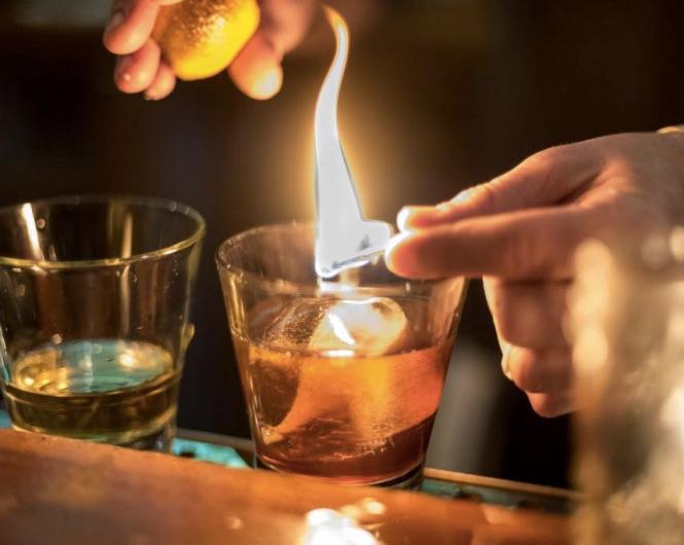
What's the camera's distance to the orange cocktail liquid seen at (x=344, y=405)?
Answer:
49.2 cm
distance from camera to the large ice cube seen at (x=339, y=326)?
Answer:
49.6 cm
Need depth of the flame from the camera.
Answer:
55.1 cm
Under 30 cm from the camera, the short tumbler glass seen at (x=336, y=359)? Answer yes or no.
Answer:
No
How far into the scene is point (x=367, y=387), counting from the camera?
Answer:
49.0 cm
Looking at this photo, what's the depth of point (x=316, y=353)?
Answer:
48.9 cm
